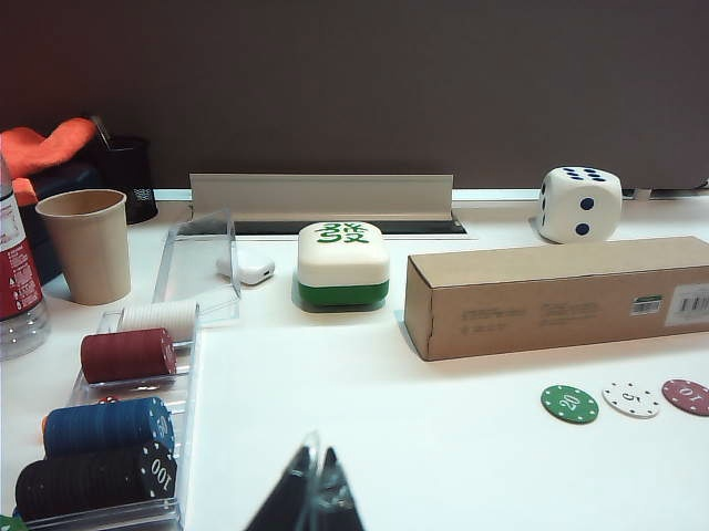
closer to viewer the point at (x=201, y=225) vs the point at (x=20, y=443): point at (x=20, y=443)
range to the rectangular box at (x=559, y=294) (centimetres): 40.5
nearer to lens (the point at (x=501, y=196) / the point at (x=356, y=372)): point at (x=356, y=372)
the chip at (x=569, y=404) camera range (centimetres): 36.1
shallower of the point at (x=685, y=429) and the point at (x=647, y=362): point at (x=685, y=429)
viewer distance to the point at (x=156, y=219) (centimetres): 68.5
